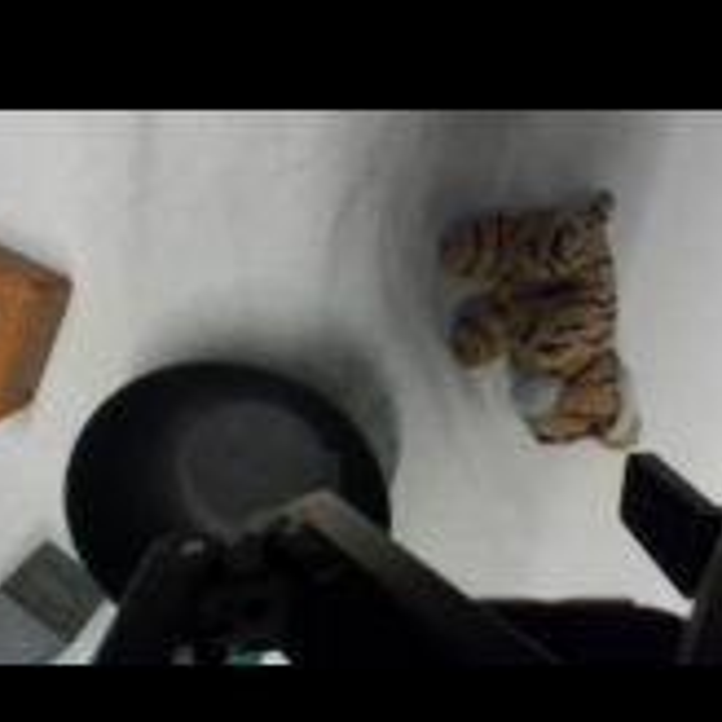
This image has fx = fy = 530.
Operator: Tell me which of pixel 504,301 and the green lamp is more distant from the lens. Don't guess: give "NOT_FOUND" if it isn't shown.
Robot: NOT_FOUND
Operator: Where in the image can you see the empty black bowl? Don't guess: give "NOT_FOUND" if it isn't shown.
Robot: 222,468
Operator: Give the pixel coordinates of a tiger. Don't guess: give "NOT_FOUND" if it isn't shown.
Robot: 543,323
